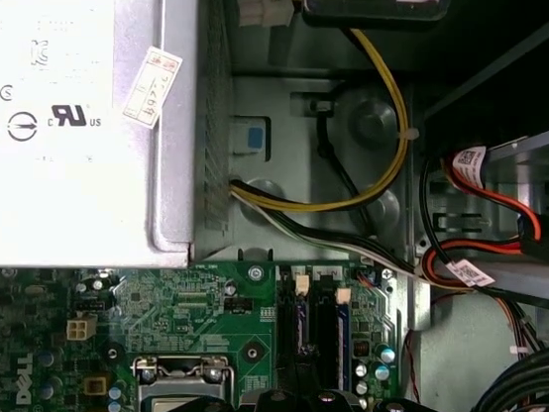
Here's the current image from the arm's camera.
point (244, 64) depth value ... 21.7 cm
measured depth of point (106, 264) ... 7.4 cm
further back: point (283, 188) or point (182, 163) ... point (283, 188)
sensor-to-point (330, 220) distance ... 23.0 cm
point (330, 220) → point (85, 157) length ... 17.1 cm
sensor-to-point (25, 313) distance ... 20.7 cm
point-to-point distance point (182, 163)–point (25, 313) ... 18.8 cm
